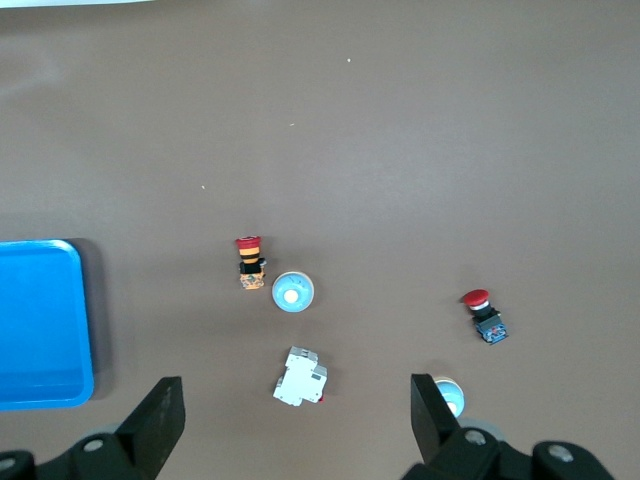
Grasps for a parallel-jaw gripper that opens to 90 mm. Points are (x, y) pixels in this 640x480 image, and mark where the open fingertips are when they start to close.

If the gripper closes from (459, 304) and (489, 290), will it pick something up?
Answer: Yes

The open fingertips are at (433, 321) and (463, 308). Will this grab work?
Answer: No

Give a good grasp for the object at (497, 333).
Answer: [[465, 322], [500, 307]]

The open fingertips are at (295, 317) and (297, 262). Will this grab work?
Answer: Yes

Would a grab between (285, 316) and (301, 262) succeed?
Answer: Yes

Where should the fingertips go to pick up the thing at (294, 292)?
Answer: [[276, 272], [310, 309]]

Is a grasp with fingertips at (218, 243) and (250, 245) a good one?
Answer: No

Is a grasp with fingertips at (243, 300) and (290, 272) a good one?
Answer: No

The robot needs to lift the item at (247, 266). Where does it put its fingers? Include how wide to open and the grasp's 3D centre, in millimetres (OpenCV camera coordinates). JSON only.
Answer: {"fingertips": [[235, 263], [273, 260]], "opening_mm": 59, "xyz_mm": [-105, 31, 600]}

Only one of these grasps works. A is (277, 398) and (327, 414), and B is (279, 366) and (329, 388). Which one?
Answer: B

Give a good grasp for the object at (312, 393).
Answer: [[280, 366], [329, 385]]

